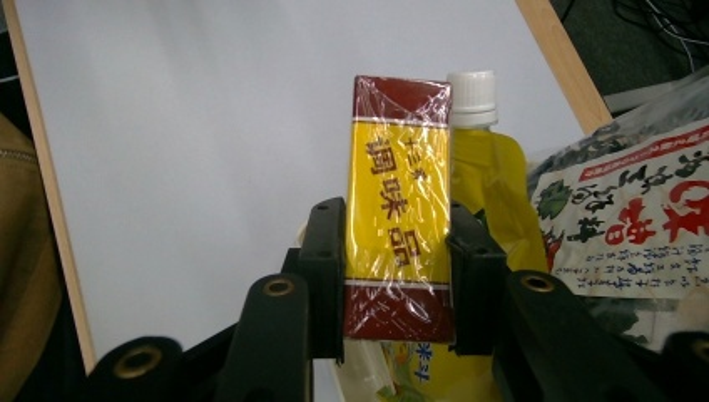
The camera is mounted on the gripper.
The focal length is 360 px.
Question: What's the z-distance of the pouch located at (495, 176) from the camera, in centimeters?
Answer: Roughly 13.6 centimeters.

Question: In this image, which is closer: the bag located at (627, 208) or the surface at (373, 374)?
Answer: The bag located at (627, 208).

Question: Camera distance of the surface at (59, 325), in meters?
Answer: Roughly 0.318 meters.

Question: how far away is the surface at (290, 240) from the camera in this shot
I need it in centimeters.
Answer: Roughly 31.4 centimeters.

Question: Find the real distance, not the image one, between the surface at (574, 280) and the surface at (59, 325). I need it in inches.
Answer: Roughly 15.9 inches.

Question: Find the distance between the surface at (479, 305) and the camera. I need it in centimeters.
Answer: Roughly 7.7 centimeters.

